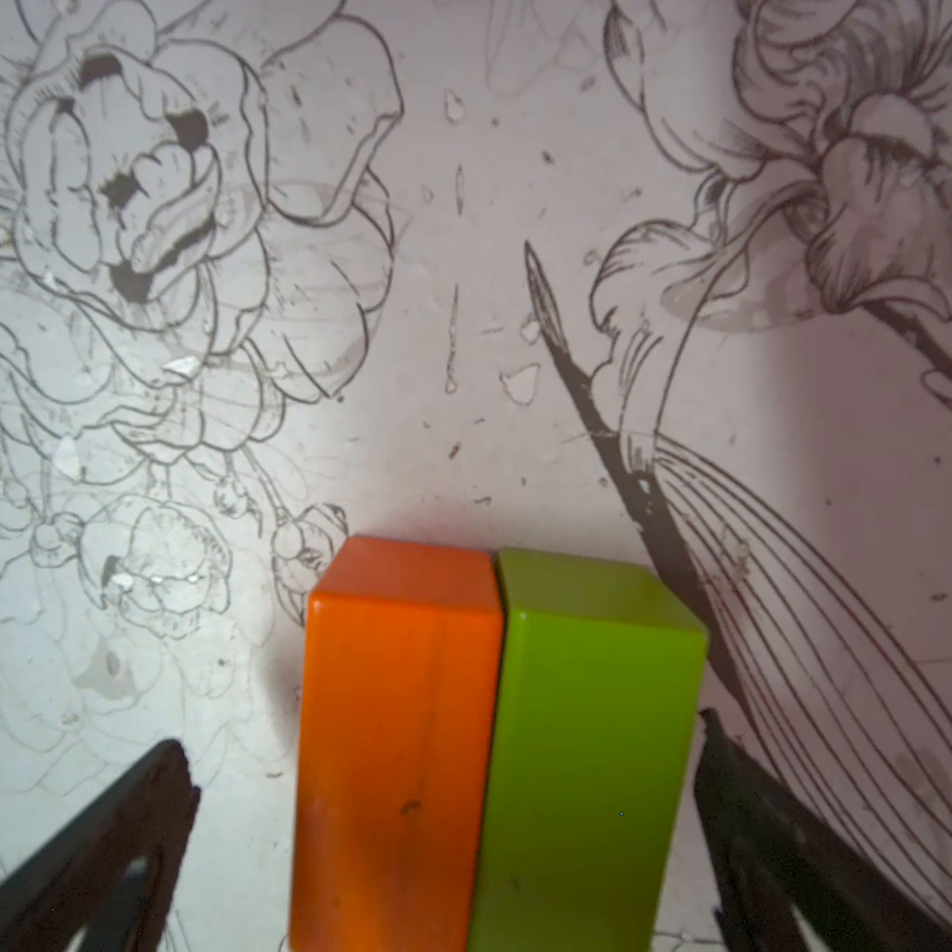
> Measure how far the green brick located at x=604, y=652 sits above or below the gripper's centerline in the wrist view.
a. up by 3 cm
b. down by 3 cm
a
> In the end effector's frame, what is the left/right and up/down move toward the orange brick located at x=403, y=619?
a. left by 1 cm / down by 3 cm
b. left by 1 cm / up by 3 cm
b
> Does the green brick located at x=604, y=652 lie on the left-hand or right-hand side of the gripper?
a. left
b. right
b
